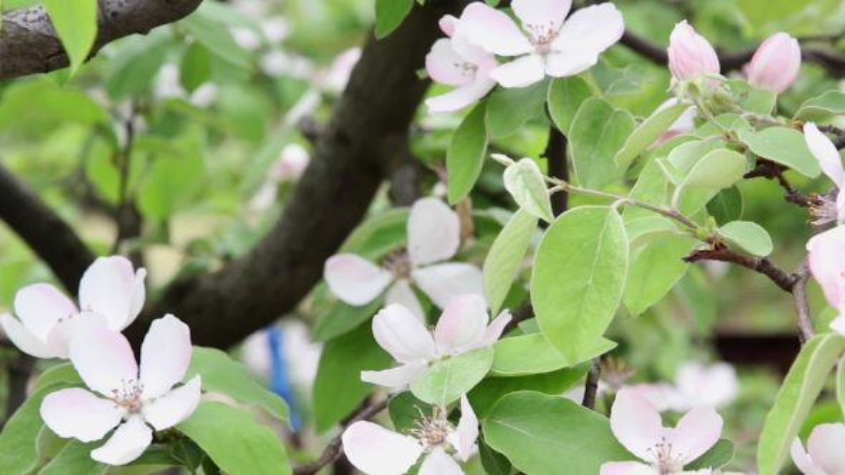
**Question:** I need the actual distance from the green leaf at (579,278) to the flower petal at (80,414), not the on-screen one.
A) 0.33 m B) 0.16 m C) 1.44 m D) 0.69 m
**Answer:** B

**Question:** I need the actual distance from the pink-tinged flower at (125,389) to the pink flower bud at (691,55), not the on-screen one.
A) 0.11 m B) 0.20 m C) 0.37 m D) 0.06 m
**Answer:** B

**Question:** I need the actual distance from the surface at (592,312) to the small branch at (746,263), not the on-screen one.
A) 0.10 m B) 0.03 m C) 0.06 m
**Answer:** C

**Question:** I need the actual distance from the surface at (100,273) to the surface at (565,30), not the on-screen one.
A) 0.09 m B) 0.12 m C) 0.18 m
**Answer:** C

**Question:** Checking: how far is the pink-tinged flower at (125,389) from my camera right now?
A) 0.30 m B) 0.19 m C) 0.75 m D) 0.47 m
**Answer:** D

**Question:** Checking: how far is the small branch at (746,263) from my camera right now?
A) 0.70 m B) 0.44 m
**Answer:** B

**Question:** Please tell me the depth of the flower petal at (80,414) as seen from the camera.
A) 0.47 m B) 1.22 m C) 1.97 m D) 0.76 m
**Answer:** A

